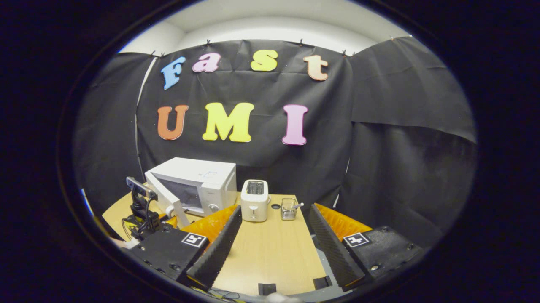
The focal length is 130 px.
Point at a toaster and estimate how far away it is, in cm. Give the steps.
Pixel: (254, 201)
Edges: (240, 201), (270, 201)
Apparent size = 270 - 240 = 30 px
Real size: about 13.7 cm
Distance from the camera = focal length * real size / apparent size = 130 * 13.7 / 30 = 59.4 cm
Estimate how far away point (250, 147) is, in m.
0.93
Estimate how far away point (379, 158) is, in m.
0.58
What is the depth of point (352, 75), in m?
0.76
